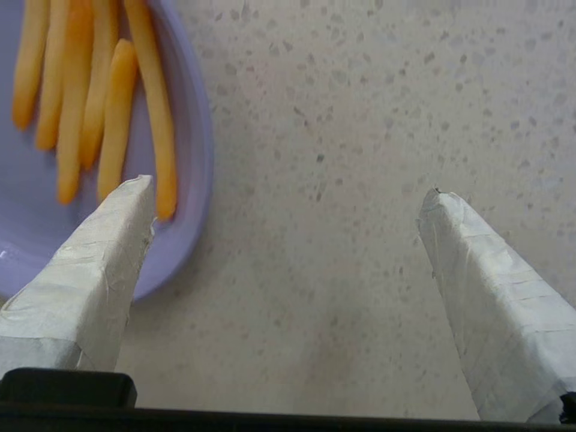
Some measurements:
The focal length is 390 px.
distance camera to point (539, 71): 138 mm
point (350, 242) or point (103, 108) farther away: point (350, 242)
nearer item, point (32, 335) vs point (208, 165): point (32, 335)
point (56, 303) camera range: 73 mm
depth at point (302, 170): 167 mm
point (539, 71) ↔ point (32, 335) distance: 166 mm
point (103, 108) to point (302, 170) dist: 88 mm
